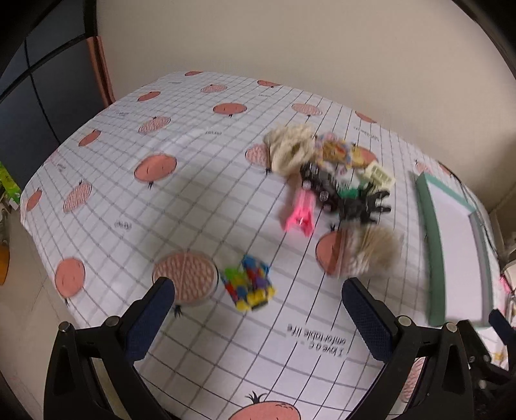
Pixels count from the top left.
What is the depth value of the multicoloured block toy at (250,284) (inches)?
The depth is 7.1 in.

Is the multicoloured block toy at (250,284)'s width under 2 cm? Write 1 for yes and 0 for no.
0

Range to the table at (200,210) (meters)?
That's 0.227 m.

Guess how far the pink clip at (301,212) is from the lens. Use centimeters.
Looks like 21.9 cm.

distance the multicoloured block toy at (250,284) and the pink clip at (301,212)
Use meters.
Looks like 0.097 m.

